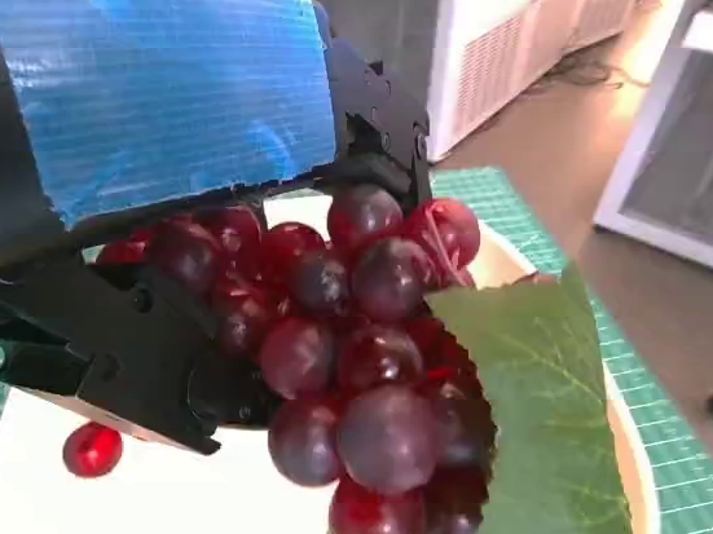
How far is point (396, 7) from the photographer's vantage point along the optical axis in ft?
5.391

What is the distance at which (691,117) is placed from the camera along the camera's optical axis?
132.1 cm

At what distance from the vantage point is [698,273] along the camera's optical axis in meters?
1.511

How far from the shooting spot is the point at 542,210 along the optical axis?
1727 mm

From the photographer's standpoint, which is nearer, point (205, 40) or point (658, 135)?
point (205, 40)

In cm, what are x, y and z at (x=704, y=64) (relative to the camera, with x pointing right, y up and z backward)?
(83.1, 48.5, -123.6)

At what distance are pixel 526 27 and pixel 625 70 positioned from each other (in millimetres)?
973

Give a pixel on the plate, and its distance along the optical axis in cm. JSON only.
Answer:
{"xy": [136, 520], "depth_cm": 19.8}

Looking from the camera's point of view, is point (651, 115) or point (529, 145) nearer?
point (651, 115)

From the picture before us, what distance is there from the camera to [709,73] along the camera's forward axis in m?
1.238

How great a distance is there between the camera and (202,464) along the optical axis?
0.733ft

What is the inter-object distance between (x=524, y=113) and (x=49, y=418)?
2362mm

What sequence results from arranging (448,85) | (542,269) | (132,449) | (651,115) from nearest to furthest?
(132,449) < (542,269) < (651,115) < (448,85)

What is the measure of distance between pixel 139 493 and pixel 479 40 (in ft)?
6.039

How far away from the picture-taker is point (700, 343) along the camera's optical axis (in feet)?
4.321

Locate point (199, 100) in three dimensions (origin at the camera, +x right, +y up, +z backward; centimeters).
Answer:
(-2.0, 2.1, -6.3)

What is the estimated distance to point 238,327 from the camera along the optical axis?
0.323ft

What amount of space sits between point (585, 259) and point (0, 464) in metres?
1.601
